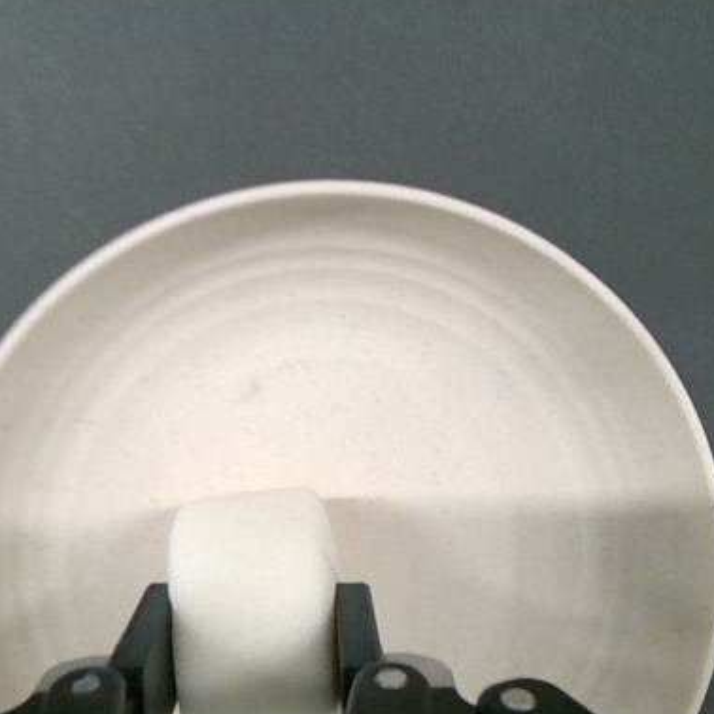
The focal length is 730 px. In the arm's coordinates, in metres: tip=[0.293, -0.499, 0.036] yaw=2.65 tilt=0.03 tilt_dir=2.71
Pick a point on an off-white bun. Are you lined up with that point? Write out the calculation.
Off-white bun: pixel (250, 628)
Where the gripper would land: (260, 656)
Error right in the image ≈ 0.000 m
Error up in the image ≈ 0.016 m
Image right, in the arm's axes = (cos(yaw), sin(yaw)) = (cos(2.65), sin(2.65)) = (-0.882, 0.472)
Image up, in the arm's axes = (-sin(yaw), cos(yaw)) = (-0.472, -0.882)
Move = error right × image right + error up × image up = 0.000 × (-0.882, 0.472) + 0.016 × (-0.472, -0.882) = (-0.008, -0.014) m
Goal = tip + move = (0.293, -0.499) + (-0.008, -0.014) = (0.285, -0.513) m
Distance to move = √((-0.008)² + (-0.014)²) = 0.016 m
Lined up (within 0.02 m)? 0.016 < 0.02, so yes
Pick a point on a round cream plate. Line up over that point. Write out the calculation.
Round cream plate: pixel (320, 374)
Where the gripper would land: (260, 656)
Error right in the image ≈ 0.016 m
Error up in the image ≈ 0.059 m
Image right, in the arm's axes = (cos(yaw), sin(yaw)) = (cos(2.65), sin(2.65)) = (-0.882, 0.472)
Image up, in the arm's axes = (-sin(yaw), cos(yaw)) = (-0.472, -0.882)
Move = error right × image right + error up × image up = 0.016 × (-0.882, 0.472) + 0.059 × (-0.472, -0.882) = (-0.042, -0.044) m
Goal = tip + move = (0.293, -0.499) + (-0.042, -0.044) = (0.251, -0.543) m
Distance to move = √((-0.042)² + (-0.044)²) = 0.061 m
Lined up before the move (within 0.02 m)? 0.061 ≥ 0.02, so no
